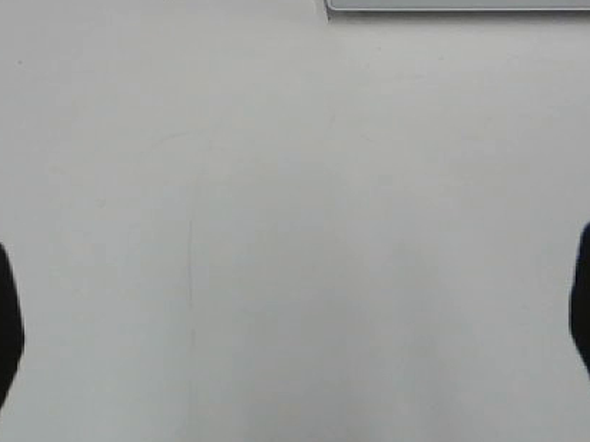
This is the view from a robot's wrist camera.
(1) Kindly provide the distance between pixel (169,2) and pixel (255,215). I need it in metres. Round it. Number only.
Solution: 0.22
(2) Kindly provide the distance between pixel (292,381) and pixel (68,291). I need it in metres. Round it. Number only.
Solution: 0.13
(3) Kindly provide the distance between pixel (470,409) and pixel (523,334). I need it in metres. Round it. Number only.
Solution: 0.06
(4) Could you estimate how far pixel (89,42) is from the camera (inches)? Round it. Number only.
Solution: 20
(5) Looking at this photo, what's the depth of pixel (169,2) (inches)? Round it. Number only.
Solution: 21
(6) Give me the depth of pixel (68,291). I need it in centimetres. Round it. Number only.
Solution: 40
